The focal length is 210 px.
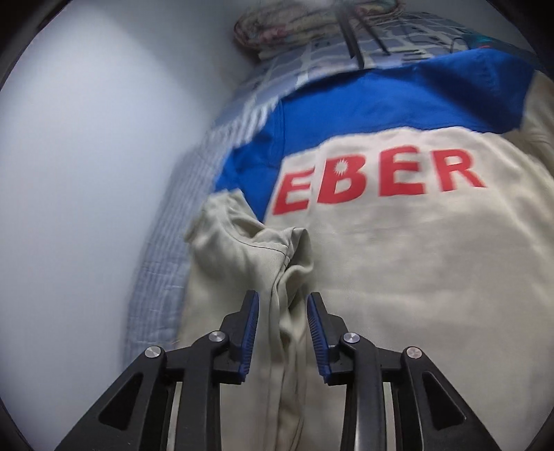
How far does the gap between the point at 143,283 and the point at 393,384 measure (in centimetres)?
39.4

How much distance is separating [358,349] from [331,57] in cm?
50.0

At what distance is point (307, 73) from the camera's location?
32.5cm

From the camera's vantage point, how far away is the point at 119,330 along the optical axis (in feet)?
1.07

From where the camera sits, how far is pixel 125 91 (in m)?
0.35

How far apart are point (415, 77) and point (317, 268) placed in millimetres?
289

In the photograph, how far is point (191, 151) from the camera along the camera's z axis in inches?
16.51

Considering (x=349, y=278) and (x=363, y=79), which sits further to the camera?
(x=363, y=79)

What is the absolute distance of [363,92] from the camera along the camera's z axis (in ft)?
0.71

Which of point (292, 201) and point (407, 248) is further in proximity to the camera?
point (292, 201)

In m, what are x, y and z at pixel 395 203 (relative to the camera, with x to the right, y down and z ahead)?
(0.092, -0.026, 0.150)

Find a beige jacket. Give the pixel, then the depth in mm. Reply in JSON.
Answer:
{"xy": [398, 277], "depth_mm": 132}

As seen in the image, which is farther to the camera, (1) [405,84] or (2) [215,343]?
(1) [405,84]

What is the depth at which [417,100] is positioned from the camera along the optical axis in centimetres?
17.3

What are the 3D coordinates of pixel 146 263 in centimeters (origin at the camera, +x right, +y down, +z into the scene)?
(-24.7, 5.0, 33.8)

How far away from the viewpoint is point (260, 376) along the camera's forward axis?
128 mm

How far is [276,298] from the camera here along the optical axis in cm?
13.1

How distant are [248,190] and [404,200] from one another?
0.17 metres
